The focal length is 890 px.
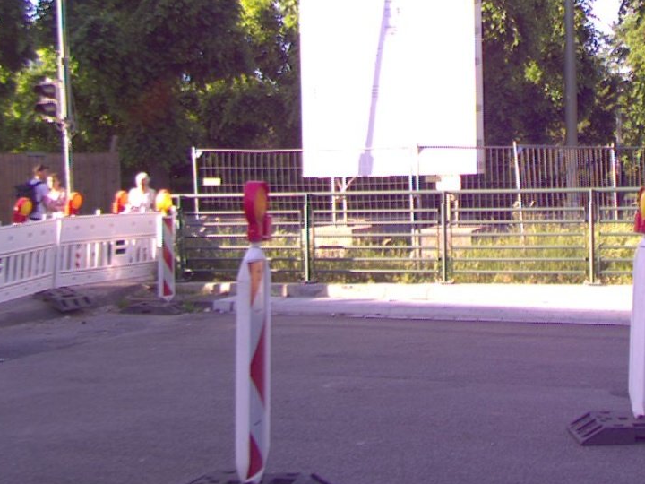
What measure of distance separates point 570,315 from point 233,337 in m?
4.02

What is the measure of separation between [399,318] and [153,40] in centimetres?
1268

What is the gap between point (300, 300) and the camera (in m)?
12.0

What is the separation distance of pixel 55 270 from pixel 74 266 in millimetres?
335

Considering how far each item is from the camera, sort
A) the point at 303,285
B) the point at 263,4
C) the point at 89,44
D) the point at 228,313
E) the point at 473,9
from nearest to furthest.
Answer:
1. the point at 228,313
2. the point at 303,285
3. the point at 473,9
4. the point at 89,44
5. the point at 263,4

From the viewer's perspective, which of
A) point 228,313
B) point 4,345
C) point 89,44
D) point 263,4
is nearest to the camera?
point 4,345

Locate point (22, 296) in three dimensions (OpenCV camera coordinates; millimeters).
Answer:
(-3792, 661, 12431)

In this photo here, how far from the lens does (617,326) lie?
31.8 feet

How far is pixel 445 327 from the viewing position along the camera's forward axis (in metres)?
10.1

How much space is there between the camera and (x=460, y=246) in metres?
13.0

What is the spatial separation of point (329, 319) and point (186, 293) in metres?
2.73

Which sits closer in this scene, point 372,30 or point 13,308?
point 13,308

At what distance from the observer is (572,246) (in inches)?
482

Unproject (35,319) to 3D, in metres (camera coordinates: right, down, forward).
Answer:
(-3.41, 0.89, 11.66)

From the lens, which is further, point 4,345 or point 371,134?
point 371,134

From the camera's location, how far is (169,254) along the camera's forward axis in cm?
1397

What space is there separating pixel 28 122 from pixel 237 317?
3151cm

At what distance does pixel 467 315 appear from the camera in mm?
10770

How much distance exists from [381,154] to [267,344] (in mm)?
6211

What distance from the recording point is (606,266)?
11.6 metres

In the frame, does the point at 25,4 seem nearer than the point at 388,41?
No

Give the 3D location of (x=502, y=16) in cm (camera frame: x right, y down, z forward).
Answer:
(353, -427, 1708)

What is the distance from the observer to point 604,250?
12146mm
